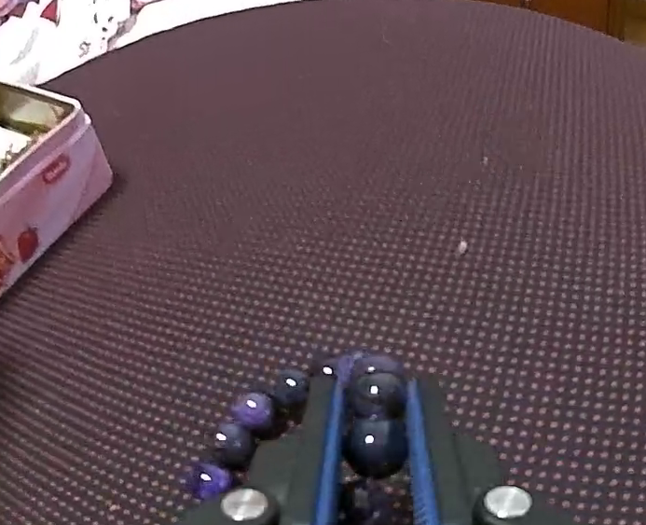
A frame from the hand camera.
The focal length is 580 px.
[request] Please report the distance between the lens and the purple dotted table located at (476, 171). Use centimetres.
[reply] It's 24.7 cm away.
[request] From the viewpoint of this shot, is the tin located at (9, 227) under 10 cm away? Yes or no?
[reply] no
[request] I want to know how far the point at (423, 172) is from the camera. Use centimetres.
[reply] It's about 25.3 cm away.
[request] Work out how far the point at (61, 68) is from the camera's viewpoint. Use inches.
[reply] Approximately 30.8 in.
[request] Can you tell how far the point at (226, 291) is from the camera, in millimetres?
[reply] That's 228 mm.
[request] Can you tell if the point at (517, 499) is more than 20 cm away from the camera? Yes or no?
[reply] no
